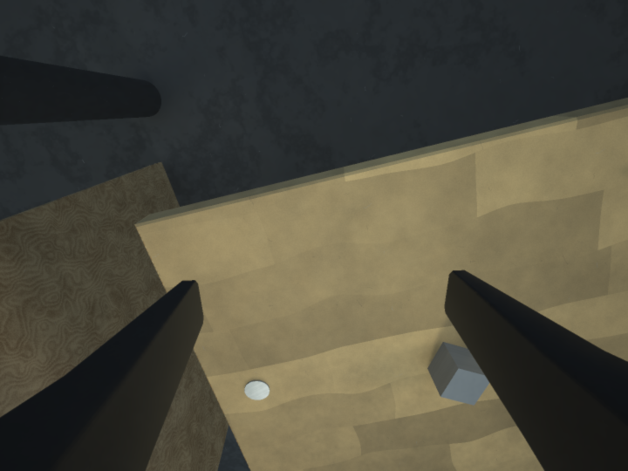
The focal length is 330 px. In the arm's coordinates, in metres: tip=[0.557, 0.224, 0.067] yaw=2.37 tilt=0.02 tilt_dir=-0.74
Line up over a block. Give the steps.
Block: at (457, 374)
Going straight down, the gripper lands at: (315, 194)
Error right in the image ≈ 0.117 m
Error up in the image ≈ -0.149 m
Image right, in the arm's axes = (cos(yaw), sin(yaw)) = (cos(2.37), sin(2.37)) = (-0.717, 0.697)
Image up, in the arm's axes = (-sin(yaw), cos(yaw)) = (-0.697, -0.717)
Move = error right × image right + error up × image up = 0.117 × (-0.717, 0.697) + (-0.149) × (-0.697, -0.717) = (0.020, 0.188) m
Goal = tip + move = (0.557, 0.224) + (0.020, 0.188) = (0.577, 0.412) m
Distance to move = √(0.020² + 0.188²) = 0.189 m
Lined up to begin with (within 0.02 m)? 0.189 ≥ 0.02, so no
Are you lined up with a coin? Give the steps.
Coin: at (256, 389)
Going straight down, the gripper lands at: (315, 194)
Error right in the image ≈ -0.060 m
Error up in the image ≈ -0.192 m
Image right, in the arm's axes = (cos(yaw), sin(yaw)) = (cos(2.37), sin(2.37)) = (-0.717, 0.697)
Image up, in the arm's axes = (-sin(yaw), cos(yaw)) = (-0.697, -0.717)
Move = error right × image right + error up × image up = -0.060 × (-0.717, 0.697) + (-0.192) × (-0.697, -0.717) = (0.177, 0.096) m
Goal = tip + move = (0.557, 0.224) + (0.177, 0.096) = (0.734, 0.320) m
Distance to move = √(0.177² + 0.096²) = 0.201 m
Lined up (within 0.02 m)? 0.201 ≥ 0.02, so no
